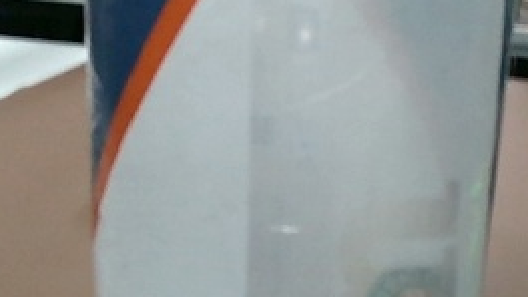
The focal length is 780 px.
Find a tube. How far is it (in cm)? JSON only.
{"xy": [298, 175], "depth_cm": 9.6}
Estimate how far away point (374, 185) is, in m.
0.10
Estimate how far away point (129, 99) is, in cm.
10.1
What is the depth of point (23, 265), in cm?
51.8
